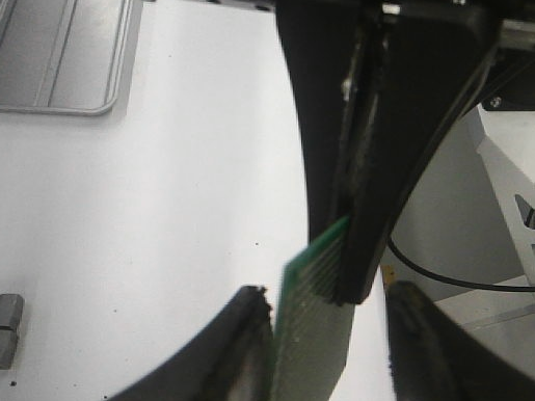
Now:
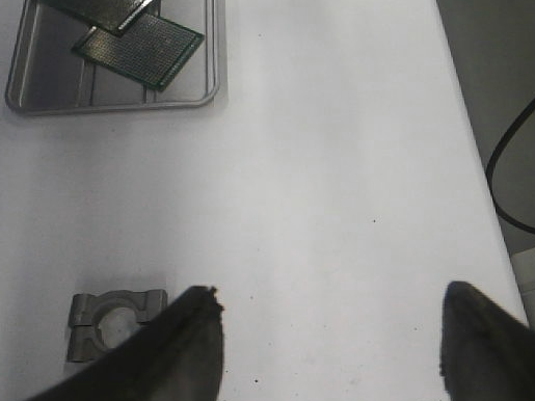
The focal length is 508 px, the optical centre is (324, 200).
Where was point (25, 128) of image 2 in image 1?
out of view
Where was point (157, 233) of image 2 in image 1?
[25, 237]
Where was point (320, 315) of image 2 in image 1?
[186, 333]
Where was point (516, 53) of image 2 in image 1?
hidden
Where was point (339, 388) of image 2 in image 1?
out of view
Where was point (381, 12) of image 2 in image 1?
hidden
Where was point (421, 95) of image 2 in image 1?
hidden
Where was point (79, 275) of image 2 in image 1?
out of view
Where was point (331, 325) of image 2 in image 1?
hidden
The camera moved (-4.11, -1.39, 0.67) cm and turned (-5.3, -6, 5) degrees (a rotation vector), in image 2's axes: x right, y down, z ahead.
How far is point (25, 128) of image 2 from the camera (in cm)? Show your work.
In image 1: out of view, so can't triangulate
Depth ≈ 35.5 cm
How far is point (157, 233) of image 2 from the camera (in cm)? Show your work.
In image 1: (25, 237)
Lens distortion: small
Without the rotation = (25, 237) rotated by (5.3, 6, -5) degrees = (96, 211)
Shift in x = 96 - 157 = -61 px
Pixels from centre = 96 - 324 = -228 px
Depth = (focal length × move right - pixels from centre × move ahead) / shift = (508 × (-4.11) - (-228) × 0.67) / (-61) = (-2087.88 - (-152.76)) / (-61) = -1935.12 / (-61) = 31.7 cm
